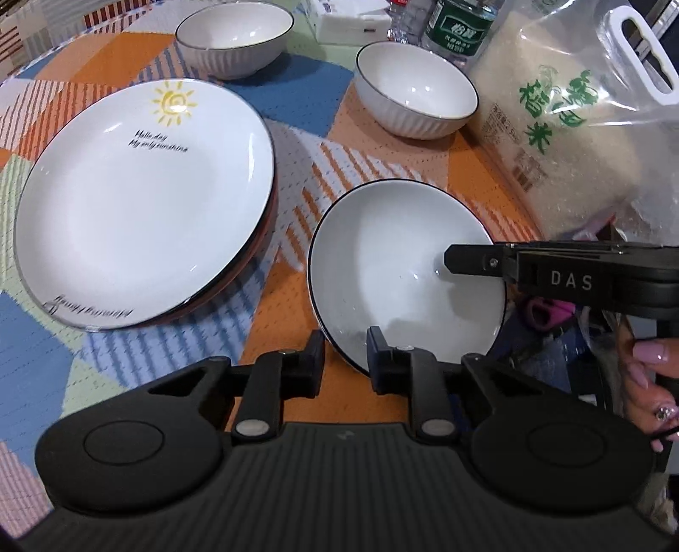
[request] Measure the straight-line distance from the green-labelled bottle at (460, 25) to the patterned tablecloth at (296, 169).
[reply] About 230 millimetres.
[request] Could you tell me how far apart the white tissue pack at (352, 18) and pixel (273, 133) really are?
[reply] About 195 millimetres.
[request] What is the true 3D distance from pixel (178, 160) to pixel (399, 223)?
[reply] About 165 millimetres.
[request] How far into the scene is the white tissue pack at (352, 18), counting from the camera?
[reply] About 296 millimetres.
[request] How far is the green-labelled bottle at (460, 25) from where the picture was taken?
[reply] About 241 millimetres.
